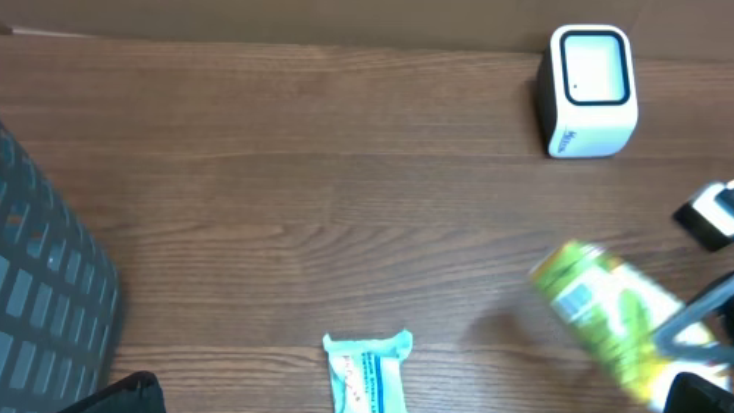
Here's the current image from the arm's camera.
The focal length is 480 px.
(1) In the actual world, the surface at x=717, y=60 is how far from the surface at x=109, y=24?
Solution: Straight line: 77.5 centimeters.
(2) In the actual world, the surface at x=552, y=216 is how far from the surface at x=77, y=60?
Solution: Straight line: 57.0 centimeters.
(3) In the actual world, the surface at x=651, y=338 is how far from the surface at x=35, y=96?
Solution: Straight line: 64.8 centimeters.
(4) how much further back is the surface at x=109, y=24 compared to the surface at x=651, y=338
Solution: The surface at x=109, y=24 is farther by 33.7 centimeters.
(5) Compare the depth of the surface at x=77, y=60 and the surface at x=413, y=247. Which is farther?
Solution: The surface at x=77, y=60 is farther.
